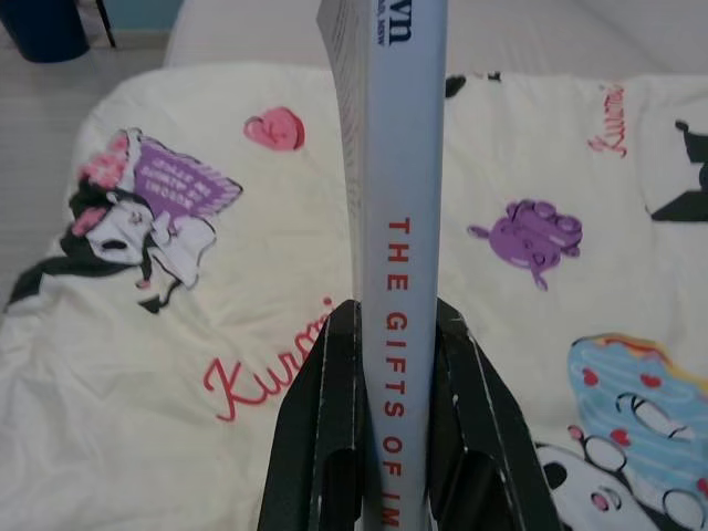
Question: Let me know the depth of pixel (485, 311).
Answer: The camera is 38.6 cm from pixel (485, 311).

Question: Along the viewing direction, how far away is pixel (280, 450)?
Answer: Approximately 6.5 cm.

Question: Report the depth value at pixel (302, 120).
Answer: Pixel (302, 120) sits about 52.4 cm away.

